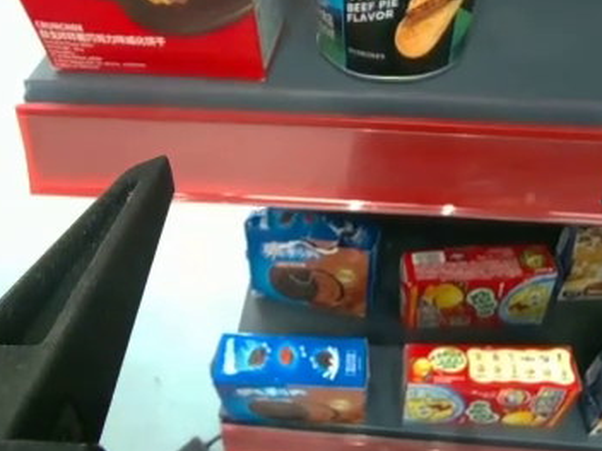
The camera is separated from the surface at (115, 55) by 22.9 cm.
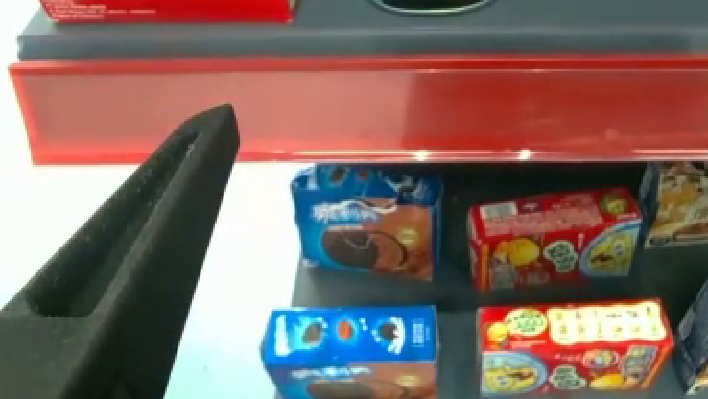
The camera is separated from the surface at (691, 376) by 47.2 cm.
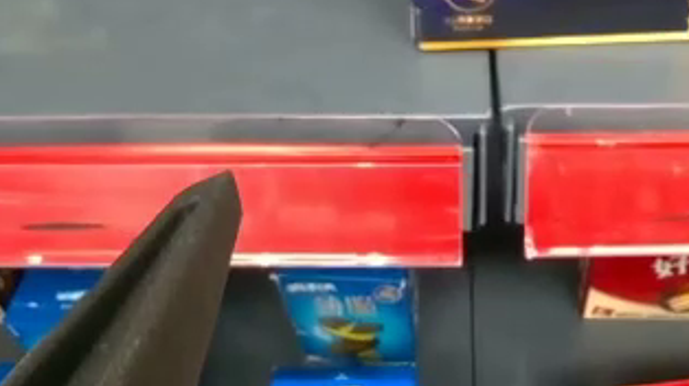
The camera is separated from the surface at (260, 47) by 25.1 cm.
